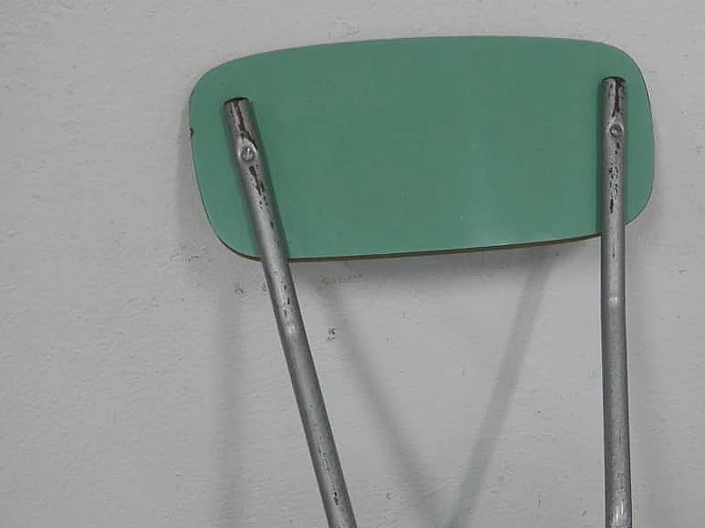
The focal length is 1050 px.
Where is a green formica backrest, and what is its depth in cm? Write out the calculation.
Location: (422, 145)
Edges: (194, 155), (651, 131)
Apparent size = √((651 - 194)² + (155 - 131)²) = 458 px
Physical size ≈ 37.8 cm
Distance = focal length × physical size / apparent size = 1050 × 37.8 / 458 = 86.7 cm
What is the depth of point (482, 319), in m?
1.008
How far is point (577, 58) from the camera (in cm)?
88.0
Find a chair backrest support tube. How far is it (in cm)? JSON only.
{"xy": [302, 378], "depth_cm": 81.8}
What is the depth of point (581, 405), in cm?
105.7
